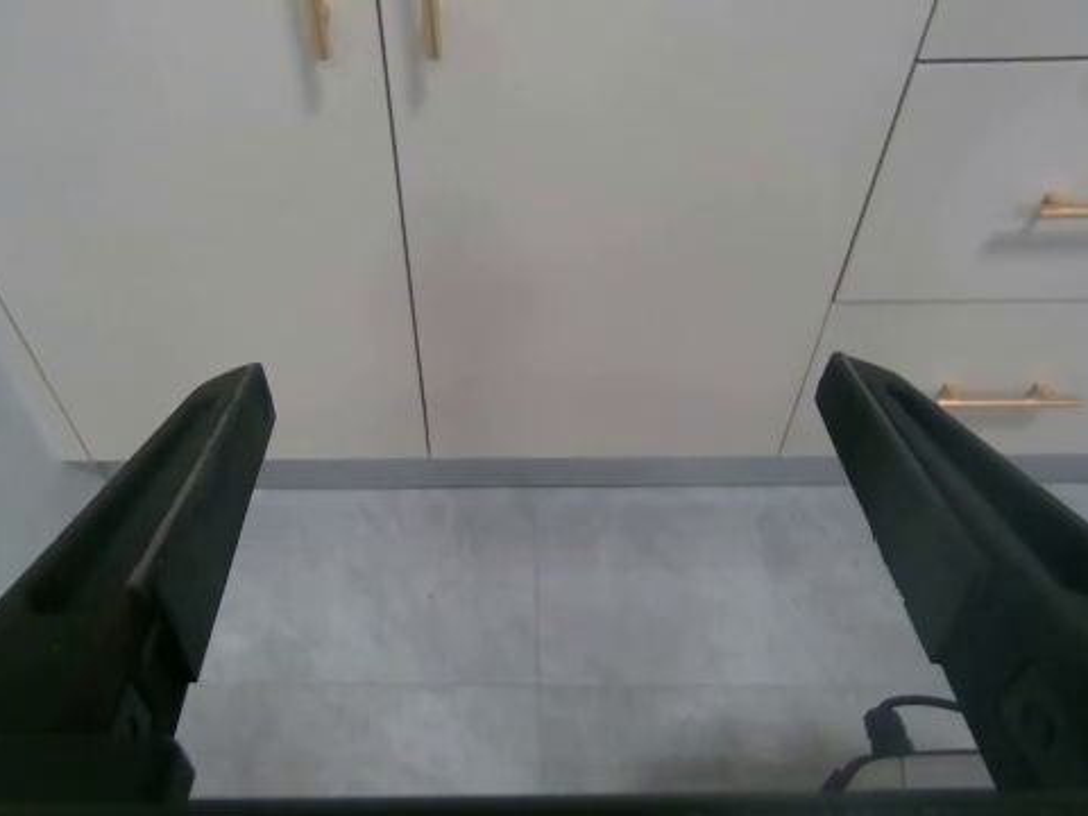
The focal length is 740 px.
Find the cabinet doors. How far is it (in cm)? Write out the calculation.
Pixel: (633, 205)
Edges: (406, 228), (855, 228)
Span in pixels = 855 - 406 = 449 px
Real span ~ 41.7 cm
Distance = focal length * real span / span in pixels = 740 * 41.7 / 449 = 68.7 cm
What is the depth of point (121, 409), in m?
0.823
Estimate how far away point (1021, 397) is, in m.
0.833
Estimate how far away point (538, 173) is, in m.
0.637
